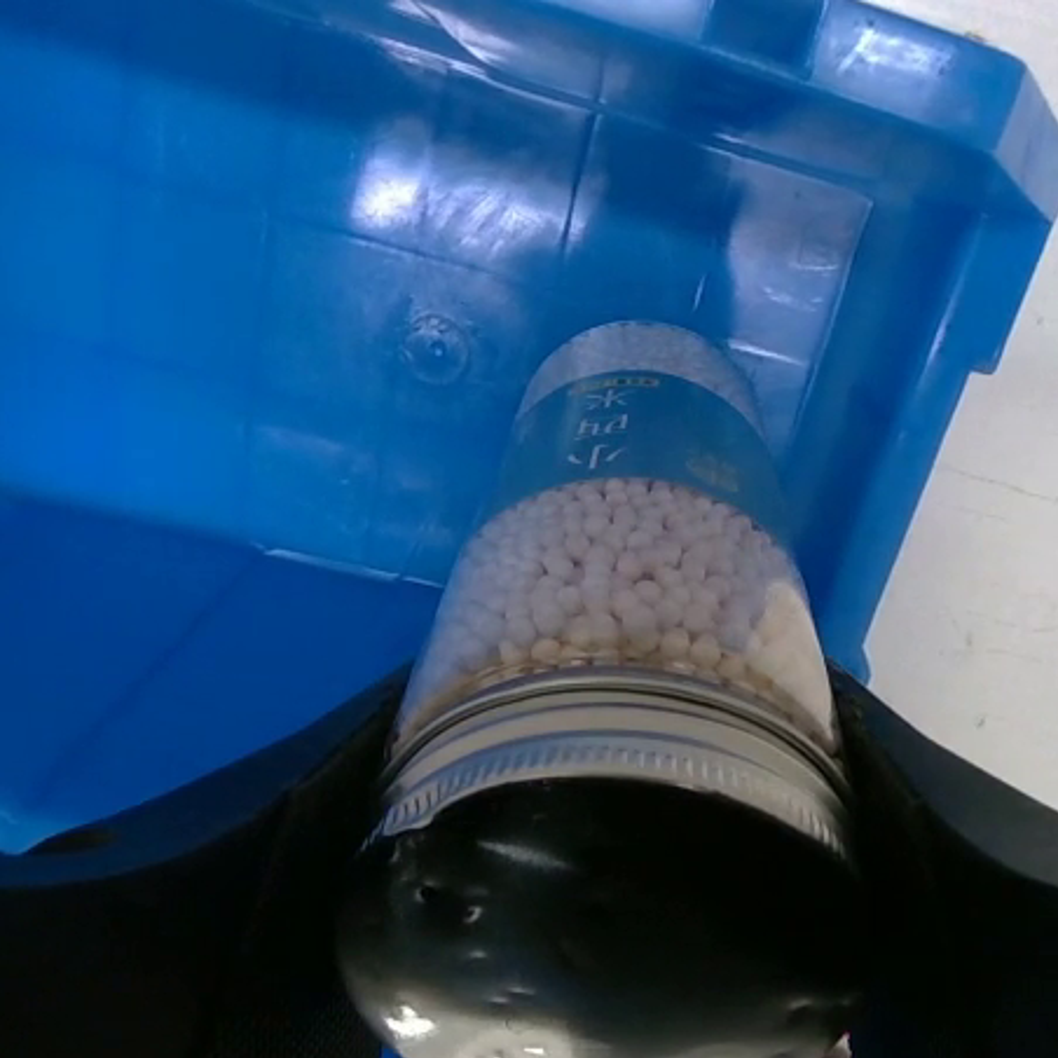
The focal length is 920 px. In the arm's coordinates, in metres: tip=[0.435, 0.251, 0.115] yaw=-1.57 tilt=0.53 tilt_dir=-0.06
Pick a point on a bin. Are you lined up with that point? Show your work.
Bin: pixel (256, 258)
Spot straight below the gripper: (626, 677)
Error right in the image: about -0.087 m
Error up in the image: about 0.062 m
Image right, in the arm's axes = (cos(yaw), sin(yaw)) = (cos(-1.57), sin(-1.57)) = (0.001, -1.000)
Image up, in the arm's axes = (-sin(yaw), cos(yaw)) = (1.000, 0.001)
Move = error right * image right + error up * image up = -0.087 * (0.001, -1.000) + 0.062 * (1.000, 0.001) = (0.062, 0.087) m
New position = tip + move = (0.435, 0.251) + (0.062, 0.087) = (0.497, 0.338) m
Distance to move = sqrt(0.062^2 + 0.087^2) = 0.107 m
Lined up (within 0.02 m)? 0.107 >= 0.02, so no
